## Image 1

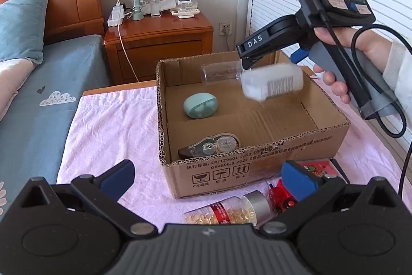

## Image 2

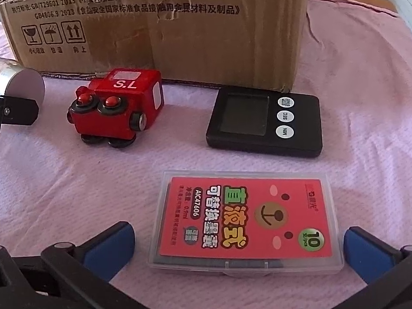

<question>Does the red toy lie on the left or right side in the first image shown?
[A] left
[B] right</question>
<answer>B</answer>
